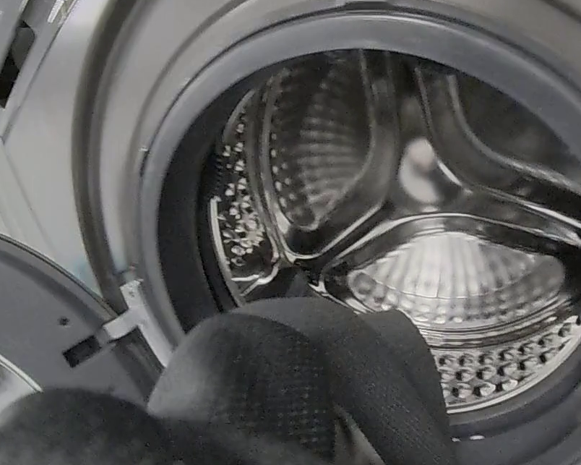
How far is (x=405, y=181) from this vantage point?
44.2 cm

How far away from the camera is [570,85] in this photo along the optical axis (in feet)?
0.356

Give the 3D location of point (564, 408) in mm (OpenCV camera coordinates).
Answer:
(171, 114, 194)

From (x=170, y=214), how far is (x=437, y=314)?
38.7 cm

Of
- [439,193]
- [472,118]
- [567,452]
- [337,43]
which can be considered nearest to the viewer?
[337,43]

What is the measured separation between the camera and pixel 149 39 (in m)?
0.195

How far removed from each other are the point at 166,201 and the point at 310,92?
31.3 centimetres

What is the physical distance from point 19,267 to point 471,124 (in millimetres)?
455

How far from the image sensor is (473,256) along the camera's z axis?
1.471 ft

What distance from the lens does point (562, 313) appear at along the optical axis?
1.295 feet

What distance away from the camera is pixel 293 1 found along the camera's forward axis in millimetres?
149

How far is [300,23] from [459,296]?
428 millimetres

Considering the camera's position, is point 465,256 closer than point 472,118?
No

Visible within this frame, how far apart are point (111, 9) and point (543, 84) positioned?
226 millimetres

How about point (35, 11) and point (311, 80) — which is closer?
point (35, 11)

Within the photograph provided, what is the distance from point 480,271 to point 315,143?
27.6cm

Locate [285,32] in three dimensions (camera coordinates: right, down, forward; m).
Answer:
(-0.002, -0.087, 0.150)

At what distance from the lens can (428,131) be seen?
401 millimetres

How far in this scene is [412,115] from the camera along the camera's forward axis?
1.325 feet

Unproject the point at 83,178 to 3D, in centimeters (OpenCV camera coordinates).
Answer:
(-16.4, -4.1, 27.2)

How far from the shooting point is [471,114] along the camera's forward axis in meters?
0.378

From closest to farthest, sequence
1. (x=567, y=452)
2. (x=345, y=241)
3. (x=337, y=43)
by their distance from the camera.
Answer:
(x=337, y=43), (x=567, y=452), (x=345, y=241)
